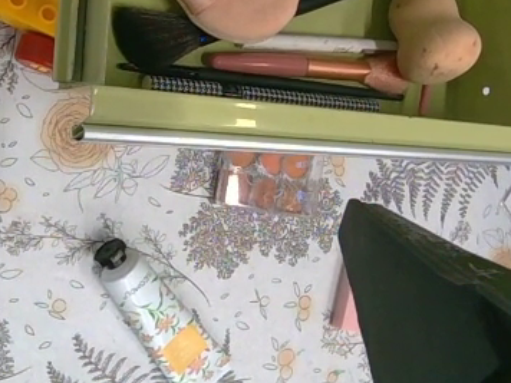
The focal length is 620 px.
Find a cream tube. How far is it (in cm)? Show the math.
Position in the image: (194, 363)
Edge pixels: (135, 333), (178, 302)
Apparent span = √((178 − 135)² + (333 − 302)²) = 53 px
Physical span ≈ 2.9 cm
Depth = focal length × physical span ÷ apparent span = 620 × 2.9 ÷ 53 = 33.9 cm
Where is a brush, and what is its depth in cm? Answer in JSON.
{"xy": [155, 33], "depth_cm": 25.2}
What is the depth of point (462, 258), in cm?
10.3
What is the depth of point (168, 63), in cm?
25.8
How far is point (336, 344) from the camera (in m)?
0.412
